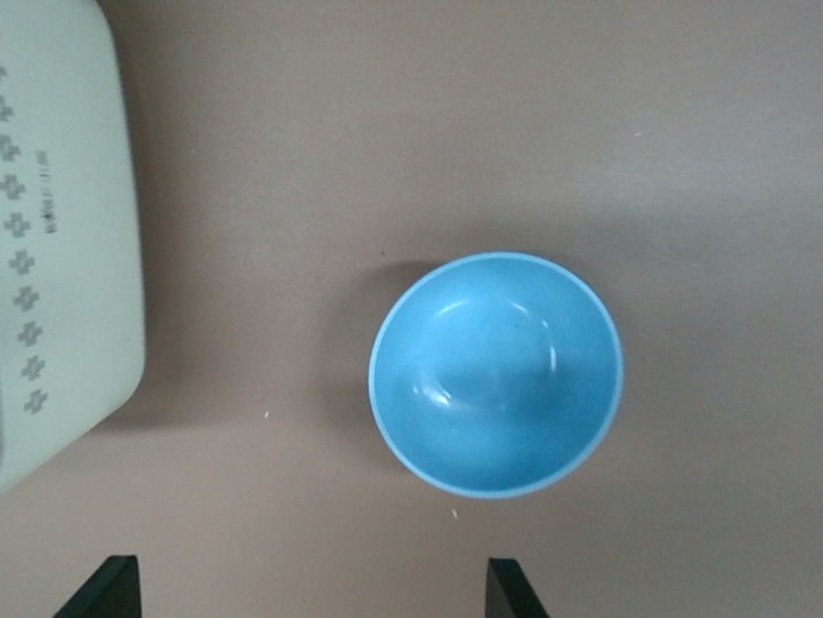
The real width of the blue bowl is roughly 5.4 inches.
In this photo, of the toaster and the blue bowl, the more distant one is the blue bowl.
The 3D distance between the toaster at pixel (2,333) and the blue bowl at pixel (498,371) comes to 10.3 inches.
